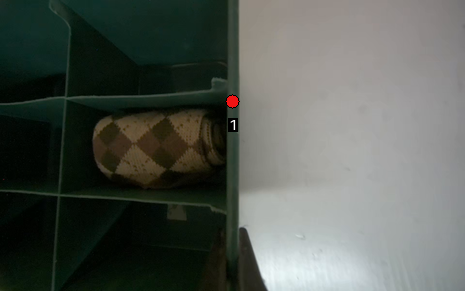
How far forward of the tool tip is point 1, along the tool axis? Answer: Approx. 0.9 centimeters.
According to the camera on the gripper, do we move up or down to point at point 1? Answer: Up.
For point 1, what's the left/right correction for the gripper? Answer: Right 0.1 centimeters.
